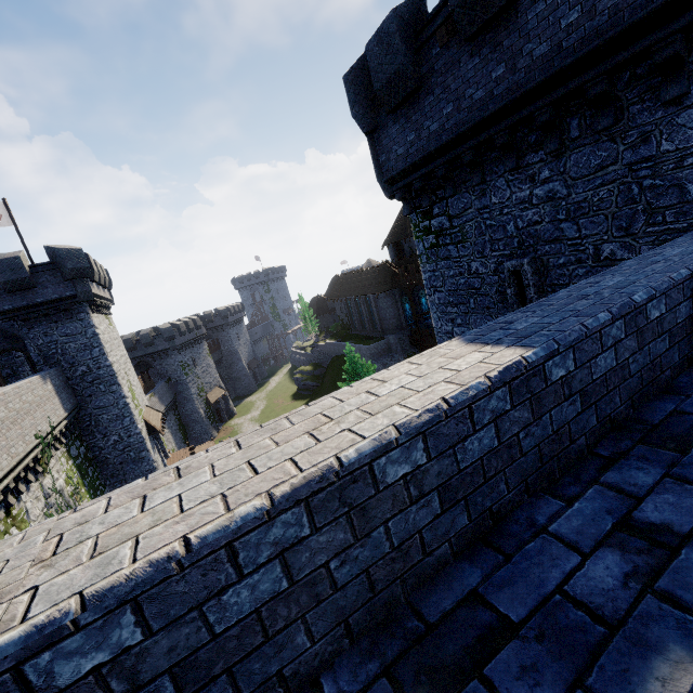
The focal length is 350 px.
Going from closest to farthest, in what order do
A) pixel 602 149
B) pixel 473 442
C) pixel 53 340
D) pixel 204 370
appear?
1. pixel 473 442
2. pixel 602 149
3. pixel 53 340
4. pixel 204 370

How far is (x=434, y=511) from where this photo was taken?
2092 millimetres

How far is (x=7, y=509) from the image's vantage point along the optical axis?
12.2 metres

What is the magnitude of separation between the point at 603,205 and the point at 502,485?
288 inches

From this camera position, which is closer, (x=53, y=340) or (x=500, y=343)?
(x=500, y=343)

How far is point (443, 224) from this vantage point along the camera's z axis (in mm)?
10781

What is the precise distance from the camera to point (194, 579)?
1.48 metres

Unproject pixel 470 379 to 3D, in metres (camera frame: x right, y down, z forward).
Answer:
(0.82, 0.22, 2.29)

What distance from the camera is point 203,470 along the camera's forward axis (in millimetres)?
2066

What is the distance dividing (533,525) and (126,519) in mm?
2434

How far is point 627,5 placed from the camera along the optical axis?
5.47 meters

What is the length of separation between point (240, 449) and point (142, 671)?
1047 mm

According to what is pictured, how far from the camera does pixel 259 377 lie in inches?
2958

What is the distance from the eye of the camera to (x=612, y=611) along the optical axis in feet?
5.57

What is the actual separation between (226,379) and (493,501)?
6963 centimetres

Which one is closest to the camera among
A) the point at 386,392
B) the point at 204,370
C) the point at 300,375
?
the point at 386,392

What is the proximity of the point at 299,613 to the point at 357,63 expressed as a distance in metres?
13.6

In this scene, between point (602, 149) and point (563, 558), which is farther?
point (602, 149)

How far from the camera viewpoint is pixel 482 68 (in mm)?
7707

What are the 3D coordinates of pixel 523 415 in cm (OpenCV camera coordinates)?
(123, 48, 242)

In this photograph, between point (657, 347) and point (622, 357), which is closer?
point (622, 357)

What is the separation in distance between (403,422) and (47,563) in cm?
183

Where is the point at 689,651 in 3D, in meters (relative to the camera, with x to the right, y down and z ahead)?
(1.46, 1.30, 1.48)
